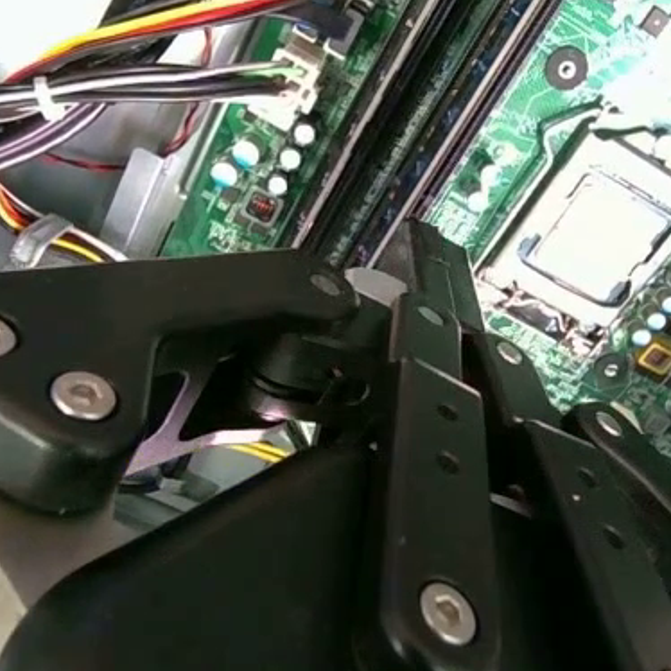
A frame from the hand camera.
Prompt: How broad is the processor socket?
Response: 4.8 centimetres

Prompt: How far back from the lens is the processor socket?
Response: 21.8 centimetres

